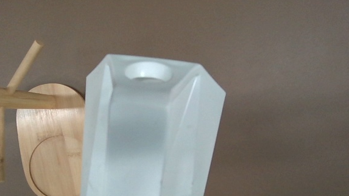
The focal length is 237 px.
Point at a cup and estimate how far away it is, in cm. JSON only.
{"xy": [149, 168], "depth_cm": 11.4}
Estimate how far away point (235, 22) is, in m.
0.411
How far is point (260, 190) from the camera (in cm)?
43.9
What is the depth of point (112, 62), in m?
0.125
